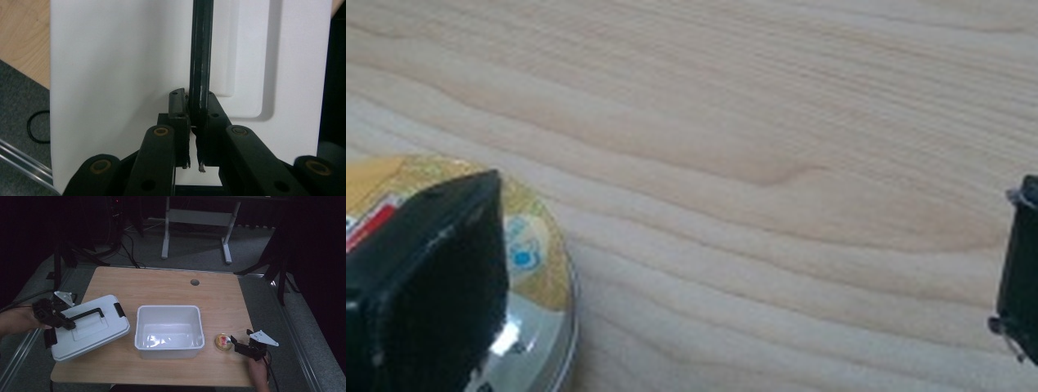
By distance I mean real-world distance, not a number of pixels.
[INFO] spatial distance the point at (528, 363) to the point at (600, 161): 7.5 cm.
[INFO] range to the point at (528, 363): 10.4 cm.
[INFO] real distance the point at (777, 84) to the point at (787, 24): 3.3 cm.
[INFO] camera depth of the point at (695, 381): 13.0 cm.
[INFO] proximity winner the point at (777, 84) vs the point at (600, 161): The point at (600, 161).
